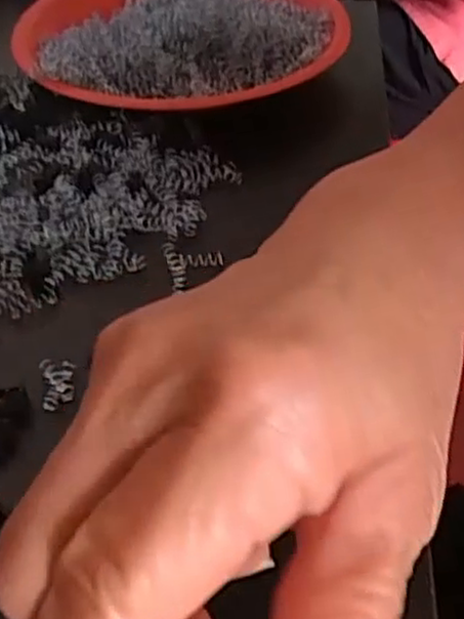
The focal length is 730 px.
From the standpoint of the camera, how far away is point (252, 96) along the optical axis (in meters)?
0.364

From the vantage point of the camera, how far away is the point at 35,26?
1.365ft

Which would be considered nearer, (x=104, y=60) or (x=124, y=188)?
(x=124, y=188)

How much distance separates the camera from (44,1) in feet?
1.446

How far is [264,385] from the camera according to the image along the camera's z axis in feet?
0.411

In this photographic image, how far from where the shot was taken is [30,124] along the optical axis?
1.266 feet

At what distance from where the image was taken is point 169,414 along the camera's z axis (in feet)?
0.439

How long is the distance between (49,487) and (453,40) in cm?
76.4

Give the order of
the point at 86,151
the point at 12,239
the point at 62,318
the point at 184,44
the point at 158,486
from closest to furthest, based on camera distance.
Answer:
the point at 158,486 < the point at 62,318 < the point at 12,239 < the point at 86,151 < the point at 184,44

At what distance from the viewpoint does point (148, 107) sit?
14.24 inches

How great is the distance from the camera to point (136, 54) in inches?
15.49

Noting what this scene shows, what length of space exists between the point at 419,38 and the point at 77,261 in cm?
61.9

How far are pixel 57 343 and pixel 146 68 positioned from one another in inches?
7.28

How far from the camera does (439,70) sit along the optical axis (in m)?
0.783

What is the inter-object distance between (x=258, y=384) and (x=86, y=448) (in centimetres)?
3.8

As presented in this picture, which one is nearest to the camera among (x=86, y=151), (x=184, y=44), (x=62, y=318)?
(x=62, y=318)

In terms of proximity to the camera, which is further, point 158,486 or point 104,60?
point 104,60

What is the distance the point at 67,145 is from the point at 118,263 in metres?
0.091

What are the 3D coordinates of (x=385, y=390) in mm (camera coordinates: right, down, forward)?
(29, 15, 141)

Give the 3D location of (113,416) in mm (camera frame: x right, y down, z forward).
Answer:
(-22, 20, 141)

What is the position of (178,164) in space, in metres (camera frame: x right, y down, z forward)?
(-0.026, -0.072, 0.359)

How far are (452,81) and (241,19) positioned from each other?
0.459m

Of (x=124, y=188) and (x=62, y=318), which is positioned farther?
(x=124, y=188)
